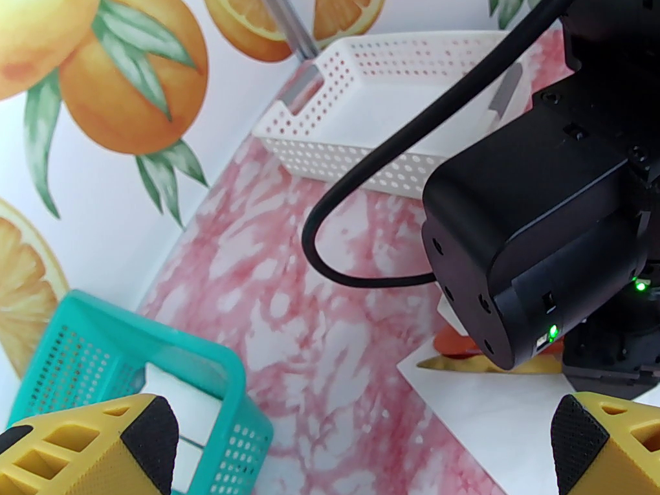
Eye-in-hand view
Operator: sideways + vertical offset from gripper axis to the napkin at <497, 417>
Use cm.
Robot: right: 11.0 cm; down: 18.0 cm
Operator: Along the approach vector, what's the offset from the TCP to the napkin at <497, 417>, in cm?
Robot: 11.7 cm
